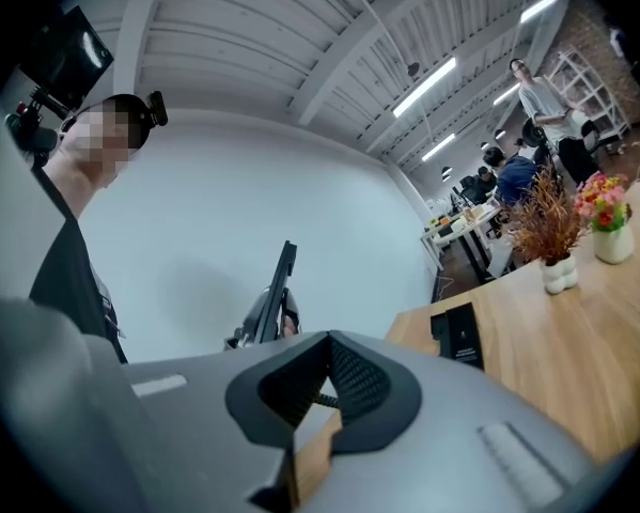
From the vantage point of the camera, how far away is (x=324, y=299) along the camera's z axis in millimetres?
913

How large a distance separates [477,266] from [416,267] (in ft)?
2.46

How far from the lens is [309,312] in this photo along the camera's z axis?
822 millimetres

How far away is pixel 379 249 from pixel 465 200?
7.210ft

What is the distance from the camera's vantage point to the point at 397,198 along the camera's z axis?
2.98m

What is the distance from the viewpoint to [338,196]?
154.8 centimetres

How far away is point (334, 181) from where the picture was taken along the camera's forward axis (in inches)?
65.23

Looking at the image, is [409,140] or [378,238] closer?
[378,238]

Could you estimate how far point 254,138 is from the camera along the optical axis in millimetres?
1213

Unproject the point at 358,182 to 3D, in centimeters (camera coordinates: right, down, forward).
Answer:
(52.4, -102.9, 206.3)

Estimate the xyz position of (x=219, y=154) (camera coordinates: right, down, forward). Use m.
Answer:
(-0.711, -0.704, 0.919)

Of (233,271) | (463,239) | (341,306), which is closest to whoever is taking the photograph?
(233,271)

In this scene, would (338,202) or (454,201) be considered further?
(454,201)

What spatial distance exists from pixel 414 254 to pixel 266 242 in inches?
79.48

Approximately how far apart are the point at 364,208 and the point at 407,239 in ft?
3.04

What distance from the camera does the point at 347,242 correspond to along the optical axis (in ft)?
4.23

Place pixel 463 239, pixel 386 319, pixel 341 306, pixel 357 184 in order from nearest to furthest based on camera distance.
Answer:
1. pixel 341 306
2. pixel 386 319
3. pixel 463 239
4. pixel 357 184

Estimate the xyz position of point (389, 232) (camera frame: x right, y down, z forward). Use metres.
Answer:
(0.862, -0.299, 1.882)

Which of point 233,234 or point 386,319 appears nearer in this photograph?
point 233,234

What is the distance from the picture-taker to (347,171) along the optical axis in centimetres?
201.6

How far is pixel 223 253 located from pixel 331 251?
2.246ft

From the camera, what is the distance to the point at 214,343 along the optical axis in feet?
1.72

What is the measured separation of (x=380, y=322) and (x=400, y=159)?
4.46m
